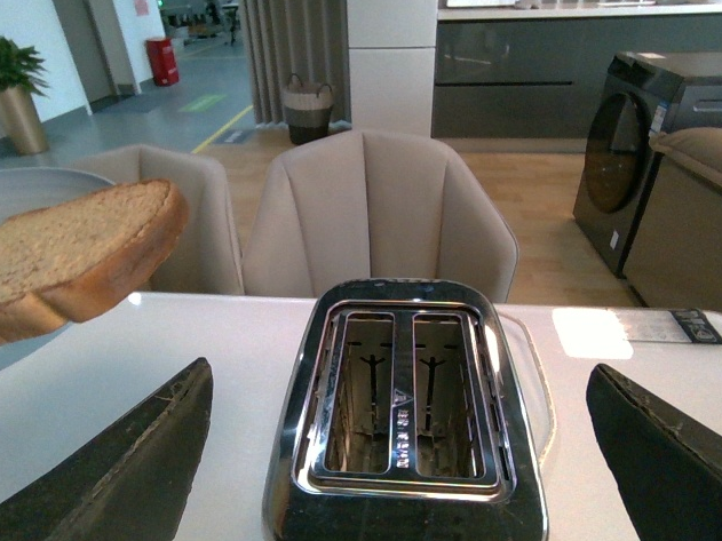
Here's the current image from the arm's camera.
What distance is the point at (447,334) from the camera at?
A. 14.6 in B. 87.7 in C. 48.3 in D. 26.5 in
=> A.
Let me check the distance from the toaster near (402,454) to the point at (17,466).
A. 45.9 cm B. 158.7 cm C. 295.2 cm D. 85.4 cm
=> A.
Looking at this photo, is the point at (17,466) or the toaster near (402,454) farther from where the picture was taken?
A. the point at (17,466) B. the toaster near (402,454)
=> A.
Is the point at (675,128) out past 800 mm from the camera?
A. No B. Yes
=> B.
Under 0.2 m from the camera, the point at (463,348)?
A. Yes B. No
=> B.
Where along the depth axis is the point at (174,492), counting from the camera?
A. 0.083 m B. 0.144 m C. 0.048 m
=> A.
